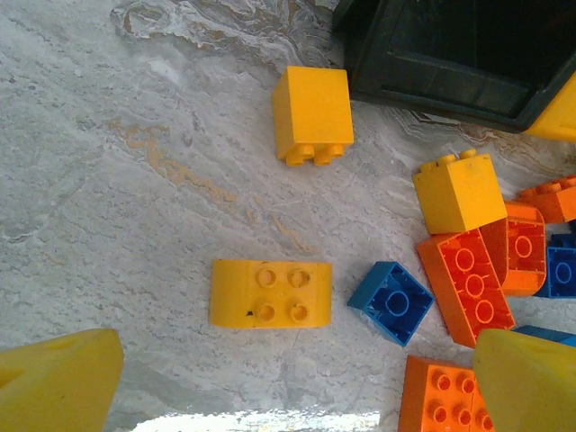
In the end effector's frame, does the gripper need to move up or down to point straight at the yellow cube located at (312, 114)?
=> up
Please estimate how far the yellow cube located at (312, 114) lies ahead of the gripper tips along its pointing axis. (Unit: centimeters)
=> 10.5 cm
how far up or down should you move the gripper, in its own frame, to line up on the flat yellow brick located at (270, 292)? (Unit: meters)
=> 0.032 m down
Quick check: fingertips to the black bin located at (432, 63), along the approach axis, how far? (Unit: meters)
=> 0.127 m
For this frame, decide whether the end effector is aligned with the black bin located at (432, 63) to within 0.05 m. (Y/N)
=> N
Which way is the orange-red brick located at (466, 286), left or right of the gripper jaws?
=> right
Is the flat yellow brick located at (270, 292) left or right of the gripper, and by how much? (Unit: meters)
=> 0.012 m to the left
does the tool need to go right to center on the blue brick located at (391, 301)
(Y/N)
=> Y
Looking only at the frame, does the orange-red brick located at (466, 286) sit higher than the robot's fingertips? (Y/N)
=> Y
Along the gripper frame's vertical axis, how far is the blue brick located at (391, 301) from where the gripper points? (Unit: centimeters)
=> 5.2 cm down
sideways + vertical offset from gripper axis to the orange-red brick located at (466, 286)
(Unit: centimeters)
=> 9.6 cm to the right, 5.0 cm down
